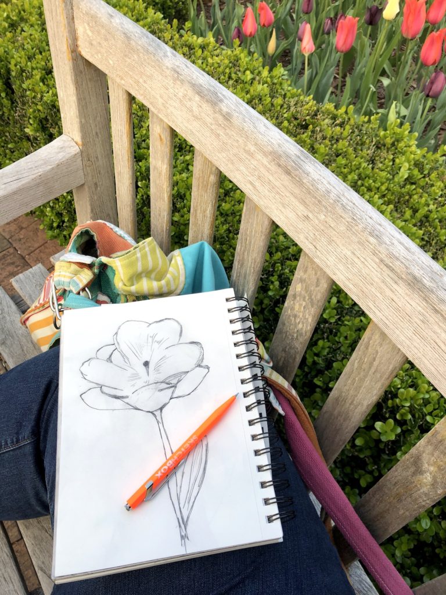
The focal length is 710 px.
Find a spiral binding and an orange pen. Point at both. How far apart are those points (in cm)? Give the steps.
Spiral binding: pixel (262, 402), depth ≈ 57.7 cm
Orange pen: pixel (176, 459), depth ≈ 54.3 cm
Gap across the image ≈ 7.7 cm
Depth gap = 57.7 − 54.3 = 3.4 cm
Total distance = √(gap across the image² + depth gap²) = √(7.7² + 3.4²) = 8.4 cm
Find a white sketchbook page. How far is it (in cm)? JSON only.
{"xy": [139, 450], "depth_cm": 55.2}
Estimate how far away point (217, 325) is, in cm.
61.3
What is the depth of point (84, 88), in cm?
72.5
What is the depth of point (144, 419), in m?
0.567
